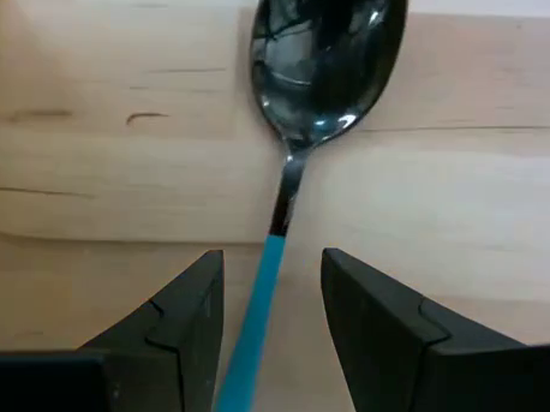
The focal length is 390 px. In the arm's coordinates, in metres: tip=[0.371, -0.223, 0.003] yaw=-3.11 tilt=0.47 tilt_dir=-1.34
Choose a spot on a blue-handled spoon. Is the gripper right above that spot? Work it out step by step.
Blue-handled spoon: pixel (323, 51)
Spot straight below the gripper: (280, 268)
Gap right in the image ≈ 0.013 m
Gap up in the image ≈ 0.061 m
Image right, in the arm's axes = (cos(yaw), sin(yaw)) = (cos(-3.11), sin(-3.11)) = (-1.000, -0.032)
Image up, in the arm's axes = (-sin(yaw), cos(yaw)) = (0.032, -1.000)
Move = gap right · image right + gap up · image up = 0.013 · (-1.000, -0.032) + 0.061 · (0.032, -1.000) = (-0.011, -0.061) m
New position = tip + move = (0.371, -0.223) + (-0.011, -0.061) = (0.360, -0.284) m
Distance to move = √((-0.011)² + (-0.061)²) = 0.062 m
Lined up (within 0.02 m)? 0.062 ≥ 0.02, so no
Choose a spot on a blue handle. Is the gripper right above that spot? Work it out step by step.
Blue handle: pixel (257, 304)
Spot straight below the gripper: (280, 268)
Gap right in the image ≈ -0.006 m
Gap up in the image ≈ -0.011 m
Image right, in the arm's axes = (cos(yaw), sin(yaw)) = (cos(-3.11), sin(-3.11)) = (-1.000, -0.032)
Image up, in the arm's axes = (-sin(yaw), cos(yaw)) = (0.032, -1.000)
Move = gap right · image right + gap up · image up = -0.006 · (-1.000, -0.032) + (-0.011) · (0.032, -1.000) = (0.006, 0.011) m
New position = tip + move = (0.371, -0.223) + (0.006, 0.011) = (0.377, -0.212) m
Distance to move = √(0.006² + 0.011²) = 0.013 m
Lined up (within 0.02 m)? 0.013 < 0.02, so yes
